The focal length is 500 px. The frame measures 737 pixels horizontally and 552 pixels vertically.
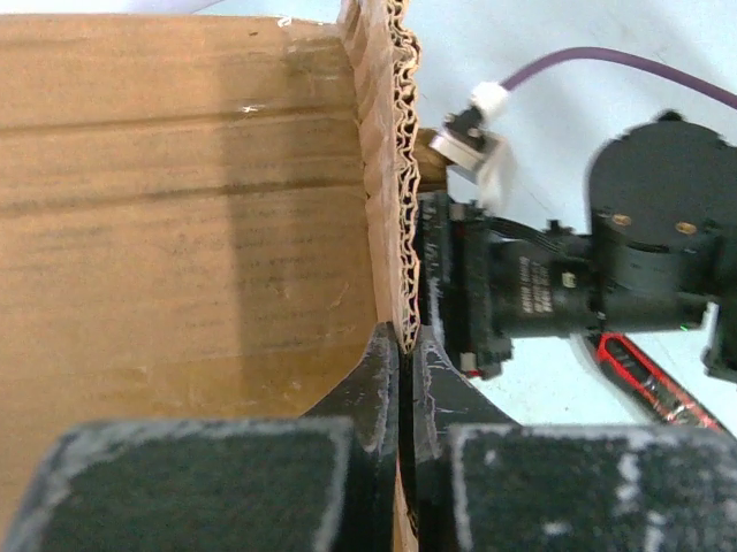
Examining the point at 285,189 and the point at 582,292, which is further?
the point at 582,292

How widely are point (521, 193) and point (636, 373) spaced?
181mm

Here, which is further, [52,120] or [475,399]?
[52,120]

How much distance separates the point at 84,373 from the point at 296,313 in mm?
90

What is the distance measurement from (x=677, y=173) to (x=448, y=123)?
143 mm

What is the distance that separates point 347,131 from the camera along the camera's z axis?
20.4 centimetres

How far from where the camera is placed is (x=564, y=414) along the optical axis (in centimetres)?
36.4

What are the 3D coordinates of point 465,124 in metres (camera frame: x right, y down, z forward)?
(0.057, -0.088, 0.283)

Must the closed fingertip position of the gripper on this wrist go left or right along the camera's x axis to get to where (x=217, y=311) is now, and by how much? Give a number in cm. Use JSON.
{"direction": "left", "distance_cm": 7.4}

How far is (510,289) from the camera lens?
0.826 ft

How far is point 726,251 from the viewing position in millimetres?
172

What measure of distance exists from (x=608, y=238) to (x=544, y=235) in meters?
0.077

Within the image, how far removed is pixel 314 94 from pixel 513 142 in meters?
0.301

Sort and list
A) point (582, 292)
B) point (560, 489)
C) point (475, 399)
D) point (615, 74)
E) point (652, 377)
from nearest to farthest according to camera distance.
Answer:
point (560, 489) < point (475, 399) < point (582, 292) < point (652, 377) < point (615, 74)

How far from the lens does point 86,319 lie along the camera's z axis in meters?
0.214

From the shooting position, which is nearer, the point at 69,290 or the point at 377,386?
the point at 377,386

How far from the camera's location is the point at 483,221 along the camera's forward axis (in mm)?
255

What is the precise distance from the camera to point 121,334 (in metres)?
0.213

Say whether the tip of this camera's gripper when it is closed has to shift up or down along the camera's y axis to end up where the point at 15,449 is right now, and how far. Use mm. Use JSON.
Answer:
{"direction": "down", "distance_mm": 51}

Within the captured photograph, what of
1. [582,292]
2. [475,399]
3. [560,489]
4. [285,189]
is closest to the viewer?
[560,489]

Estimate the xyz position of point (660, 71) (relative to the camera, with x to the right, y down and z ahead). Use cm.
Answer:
(29.1, -20.4, 46.5)

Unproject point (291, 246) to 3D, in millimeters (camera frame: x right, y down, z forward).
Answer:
(-31, -12, 206)

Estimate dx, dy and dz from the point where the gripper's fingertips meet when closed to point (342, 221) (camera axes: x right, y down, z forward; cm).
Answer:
(-2.2, -4.0, 5.3)

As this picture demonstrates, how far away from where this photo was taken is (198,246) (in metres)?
0.212

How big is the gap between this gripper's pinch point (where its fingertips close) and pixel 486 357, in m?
0.115

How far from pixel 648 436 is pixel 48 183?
0.806 feet

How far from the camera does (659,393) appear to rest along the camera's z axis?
1.127 feet
